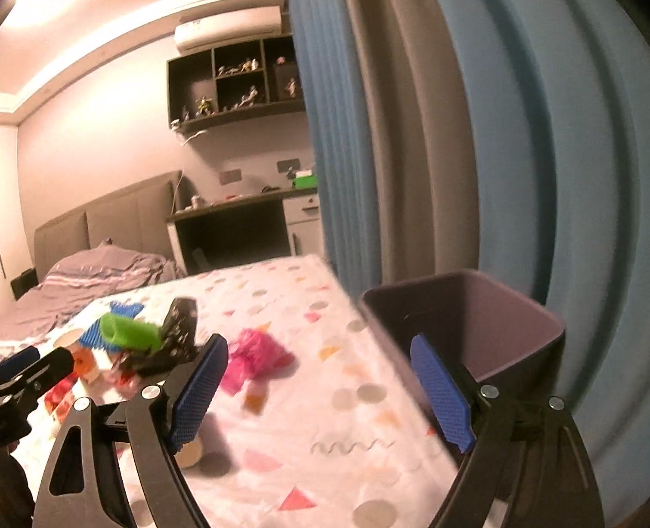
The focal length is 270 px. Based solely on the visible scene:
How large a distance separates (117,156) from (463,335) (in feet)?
8.29

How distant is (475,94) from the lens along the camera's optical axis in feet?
0.96

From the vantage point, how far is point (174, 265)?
146.2cm

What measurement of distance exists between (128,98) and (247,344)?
8.108 feet

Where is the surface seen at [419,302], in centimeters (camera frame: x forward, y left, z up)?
(42.0, -15.7, -6.3)

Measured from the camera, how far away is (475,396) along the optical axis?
0.217 feet

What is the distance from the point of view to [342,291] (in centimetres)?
51.2

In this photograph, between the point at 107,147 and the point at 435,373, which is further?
the point at 107,147

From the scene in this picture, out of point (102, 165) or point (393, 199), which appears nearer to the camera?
point (393, 199)

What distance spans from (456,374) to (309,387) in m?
0.23

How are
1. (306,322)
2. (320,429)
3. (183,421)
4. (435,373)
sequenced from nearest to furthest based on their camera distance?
(183,421) → (435,373) → (320,429) → (306,322)

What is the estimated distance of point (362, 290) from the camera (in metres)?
0.92

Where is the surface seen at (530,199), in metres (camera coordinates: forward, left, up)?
(0.272, -0.280, 0.088)

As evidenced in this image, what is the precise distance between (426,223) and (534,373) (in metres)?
0.37

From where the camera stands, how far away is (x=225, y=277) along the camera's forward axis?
0.68m

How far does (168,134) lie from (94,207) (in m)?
0.88

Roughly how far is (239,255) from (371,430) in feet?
5.67

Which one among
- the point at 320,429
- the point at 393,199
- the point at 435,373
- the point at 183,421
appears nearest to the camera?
the point at 183,421

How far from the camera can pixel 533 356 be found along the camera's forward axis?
205 millimetres

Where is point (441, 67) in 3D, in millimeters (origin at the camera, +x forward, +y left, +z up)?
(330, -202, 337)

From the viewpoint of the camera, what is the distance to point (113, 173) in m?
1.61

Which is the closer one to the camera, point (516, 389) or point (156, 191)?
point (516, 389)

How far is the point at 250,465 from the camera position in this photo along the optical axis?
18.0 centimetres
